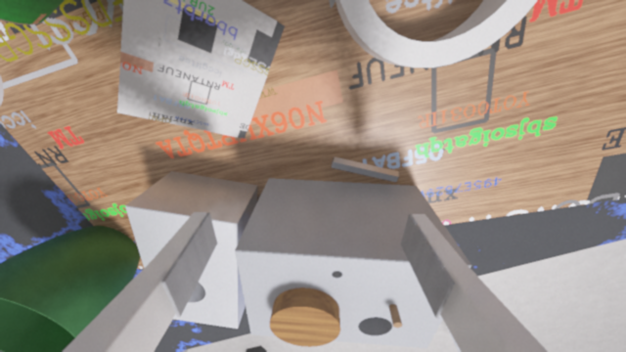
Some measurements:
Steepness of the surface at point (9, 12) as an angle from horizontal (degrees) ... 73
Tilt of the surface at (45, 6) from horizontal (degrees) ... 83
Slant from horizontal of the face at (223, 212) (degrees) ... 90
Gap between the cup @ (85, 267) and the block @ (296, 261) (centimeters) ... 12.6
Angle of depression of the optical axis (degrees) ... 62
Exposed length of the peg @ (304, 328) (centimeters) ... 1.1
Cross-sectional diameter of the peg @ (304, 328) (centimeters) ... 4.0
